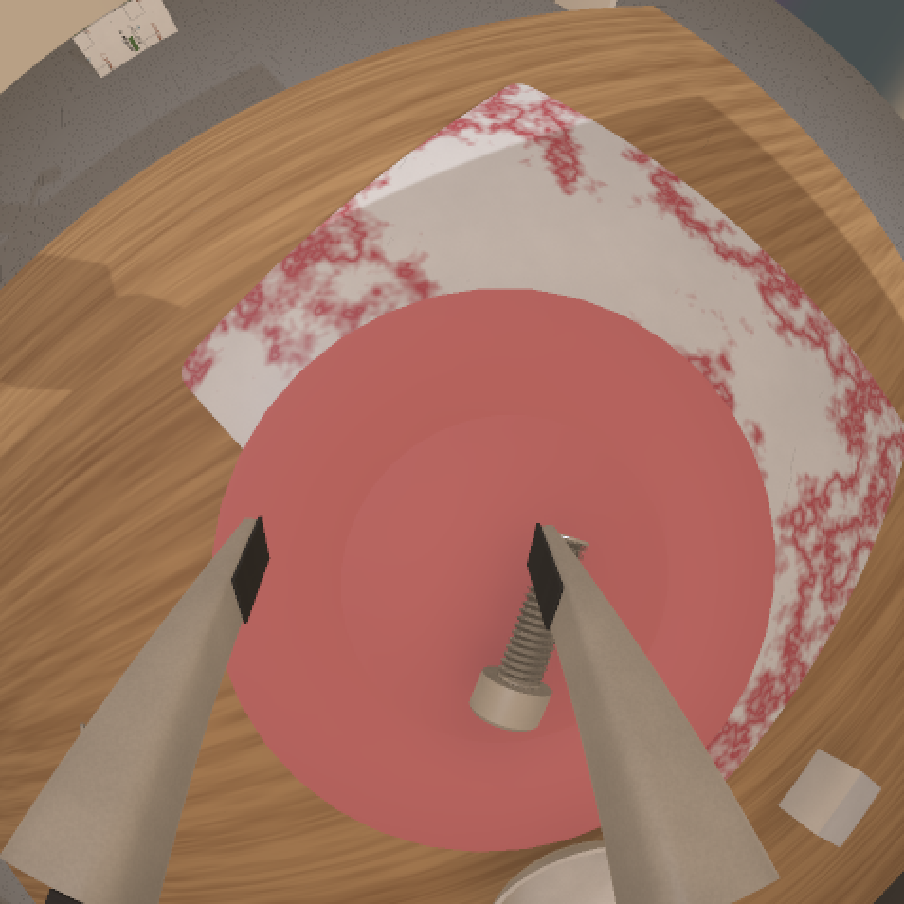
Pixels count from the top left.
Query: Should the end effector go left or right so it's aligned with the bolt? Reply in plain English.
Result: To line up with the bolt, the gripper must shift right.
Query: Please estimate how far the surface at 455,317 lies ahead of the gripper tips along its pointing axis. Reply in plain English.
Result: Measured along the approach axis, the fingertips are short of the surface at 455,317 by 9.2 cm.
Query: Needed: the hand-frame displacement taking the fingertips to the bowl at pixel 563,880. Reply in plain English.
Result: Seen from the gripper's frame, the fingertips reach the bowl at pixel 563,880 by moving 9.2 cm right, 18.7 cm down and 7.7 cm back.
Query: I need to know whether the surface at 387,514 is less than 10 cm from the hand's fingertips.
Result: yes
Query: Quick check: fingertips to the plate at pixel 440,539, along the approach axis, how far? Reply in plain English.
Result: The axial distance from the jaws to the plate at pixel 440,539 is 4.5 cm.
